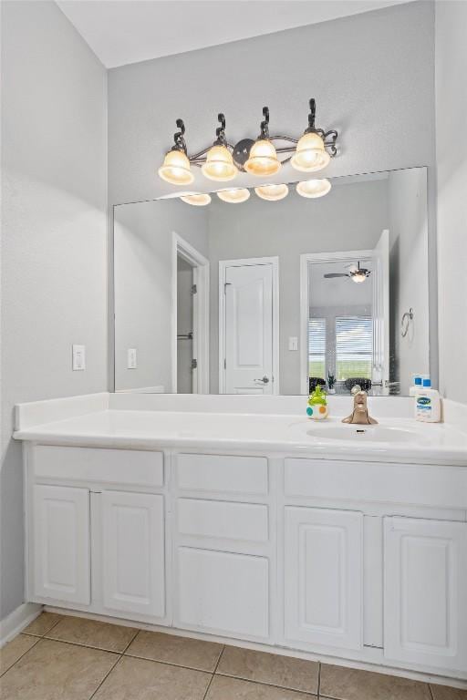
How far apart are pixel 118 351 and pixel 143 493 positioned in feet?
2.95

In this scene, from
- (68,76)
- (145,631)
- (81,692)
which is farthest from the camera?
(68,76)

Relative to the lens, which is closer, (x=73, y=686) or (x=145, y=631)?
(x=73, y=686)

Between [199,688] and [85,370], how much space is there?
1.35 meters

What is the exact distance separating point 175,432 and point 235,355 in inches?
21.6

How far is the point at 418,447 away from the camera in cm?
126

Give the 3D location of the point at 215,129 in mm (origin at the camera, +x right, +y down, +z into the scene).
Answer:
(-87, -1078, 2051)

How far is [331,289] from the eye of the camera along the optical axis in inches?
75.5

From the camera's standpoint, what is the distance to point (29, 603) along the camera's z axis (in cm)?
165

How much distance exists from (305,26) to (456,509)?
2138 mm

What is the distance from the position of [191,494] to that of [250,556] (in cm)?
28

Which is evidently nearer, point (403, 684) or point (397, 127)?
point (403, 684)

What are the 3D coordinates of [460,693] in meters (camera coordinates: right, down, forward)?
(0.69, 1.05, 1.28)

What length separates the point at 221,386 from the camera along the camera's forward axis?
6.64ft

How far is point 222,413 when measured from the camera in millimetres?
2014

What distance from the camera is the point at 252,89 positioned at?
2.03 meters

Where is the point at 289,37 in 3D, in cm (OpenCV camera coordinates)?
(27, -148, 198)

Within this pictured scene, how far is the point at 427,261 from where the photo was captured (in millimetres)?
1806

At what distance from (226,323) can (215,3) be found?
141 centimetres

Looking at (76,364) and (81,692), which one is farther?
(76,364)

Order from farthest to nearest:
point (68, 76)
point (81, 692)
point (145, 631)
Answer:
point (68, 76) > point (145, 631) > point (81, 692)

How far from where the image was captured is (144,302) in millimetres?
2178

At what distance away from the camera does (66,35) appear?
1904 mm
